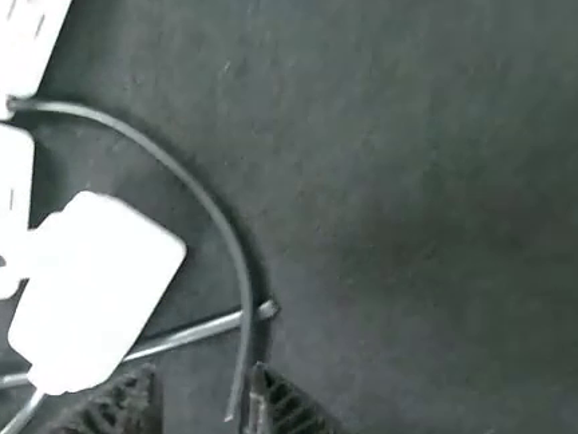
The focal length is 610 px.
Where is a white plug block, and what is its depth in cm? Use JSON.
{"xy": [99, 265], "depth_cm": 15.8}
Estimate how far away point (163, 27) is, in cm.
16.5
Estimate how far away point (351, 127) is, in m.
0.156
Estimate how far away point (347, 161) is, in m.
0.158
